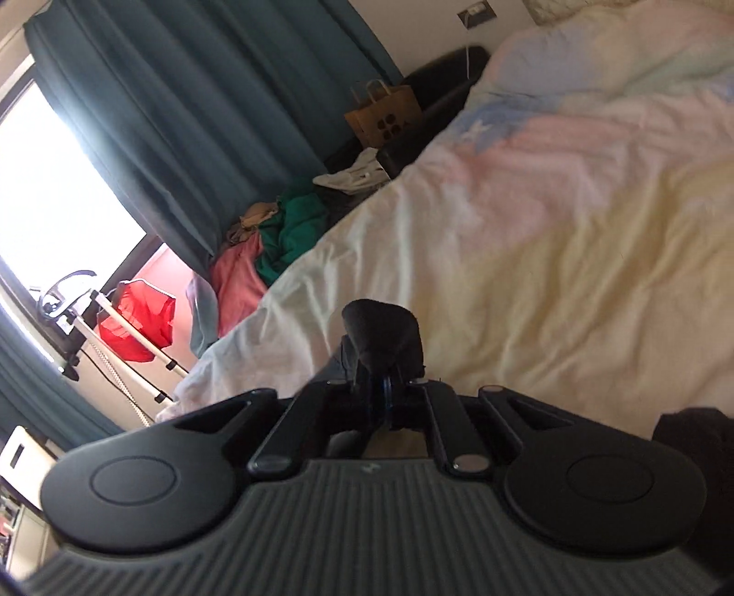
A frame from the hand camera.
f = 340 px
Looking at the spot at pixel <279, 260> and the spot at pixel <584, 70>, the camera sits closer to the spot at pixel <584, 70>.
The z-distance from the camera to the spot at pixel <493, 137> is 51.8 centimetres.
The spot at pixel <130, 58> lies at roughly 97.9 centimetres from the camera.
The spot at pixel <370, 167> is at a depth of 122.4 centimetres.
The spot at pixel <598, 349> is at a depth of 21.0 centimetres.
